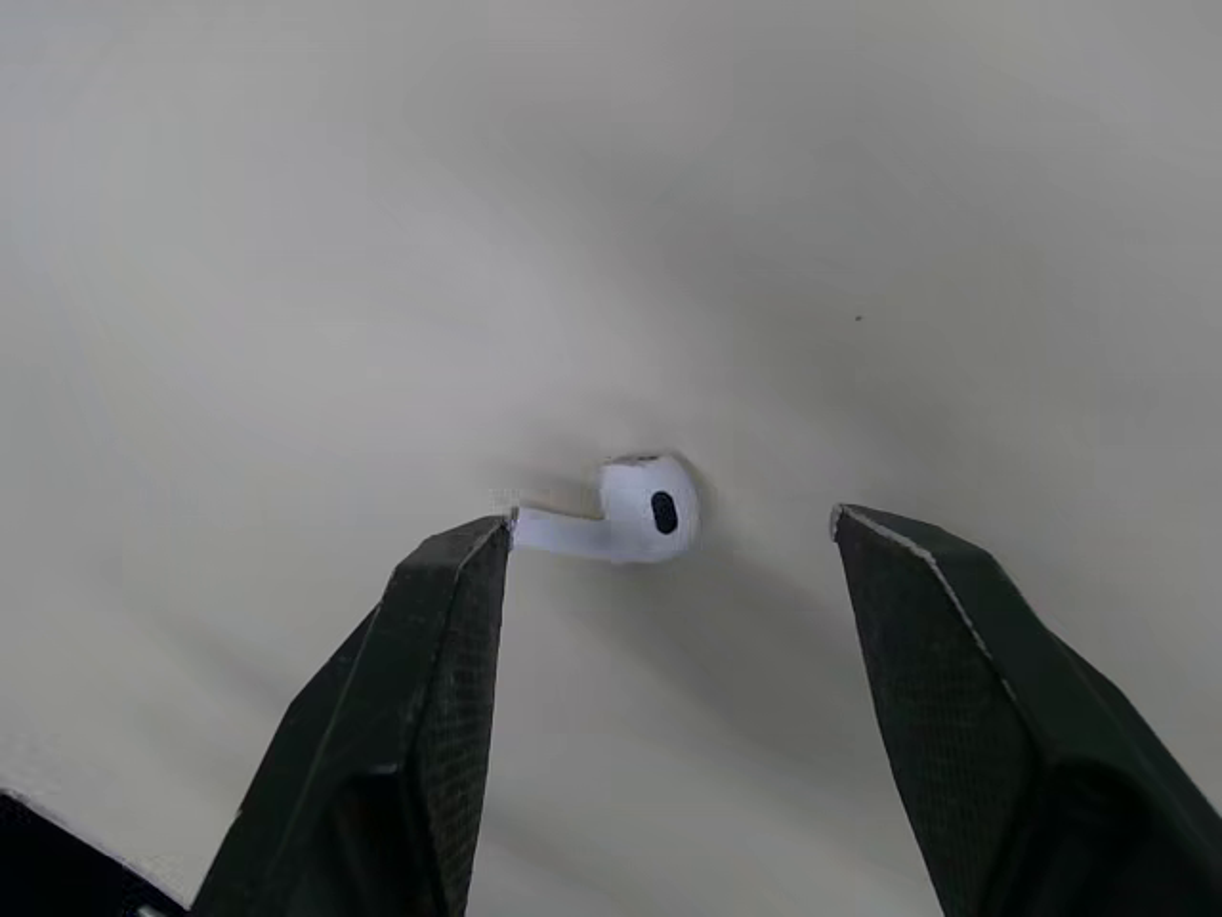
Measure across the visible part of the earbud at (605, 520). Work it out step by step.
Real size ≈ 1.5 cm
Edges: (605, 465), (605, 558)
Apparent size = 558 - 465 = 93 px
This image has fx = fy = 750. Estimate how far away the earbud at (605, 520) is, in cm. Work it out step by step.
Depth = focal length · real size / apparent size = 750 · 1.5 / 93 = 12.1 cm
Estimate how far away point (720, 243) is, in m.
0.112
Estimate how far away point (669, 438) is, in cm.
11.9
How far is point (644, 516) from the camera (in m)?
0.119
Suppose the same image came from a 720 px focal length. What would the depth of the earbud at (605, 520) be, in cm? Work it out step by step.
Depth = focal length · real size / apparent size = 720 · 1.5 / 93 = 11.6 cm
